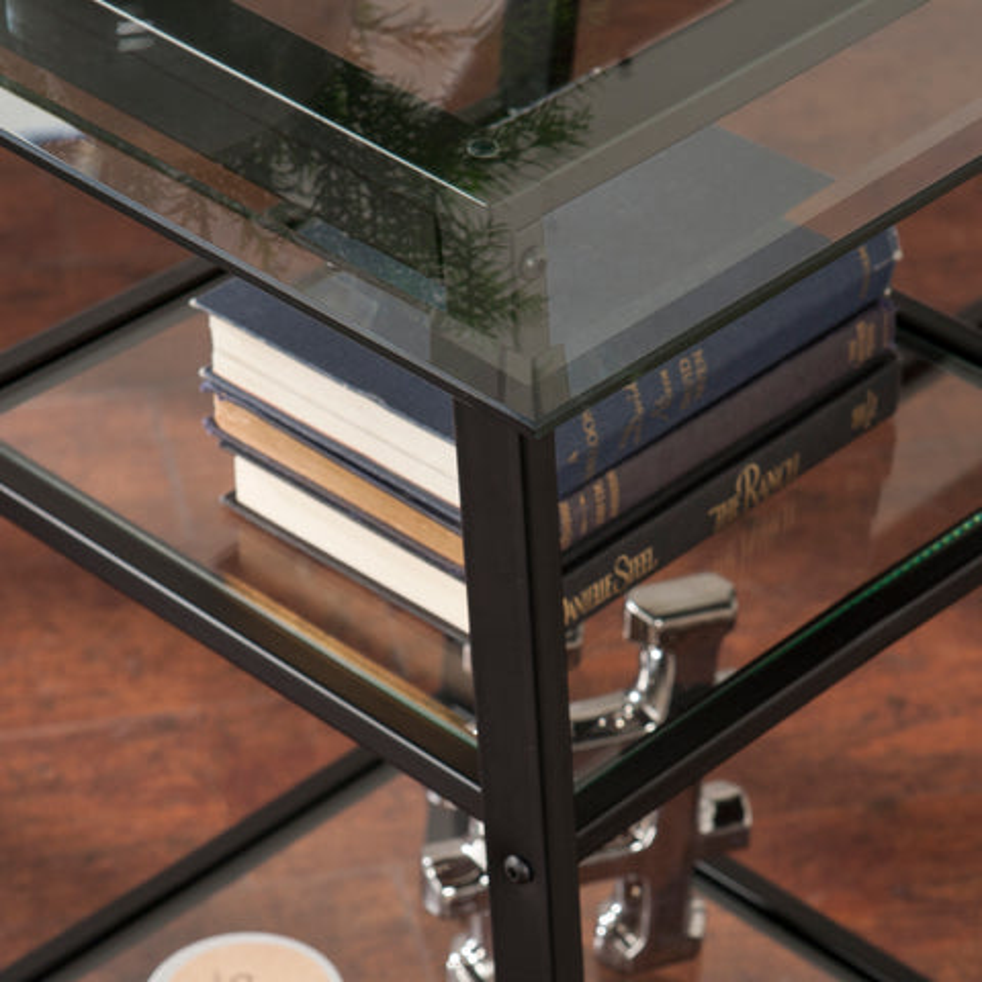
Could you estimate how far the stack of book located at [612, 457] is from the camera in cm? Number only.
123
Please compute the straight-line distance between the blue book spine located at [721, 361] and the stack of book located at [612, 457]. (in cm) Number only.
8
What distance separates the blue book spine located at [721, 361] from the camera in cm? Number only.
127
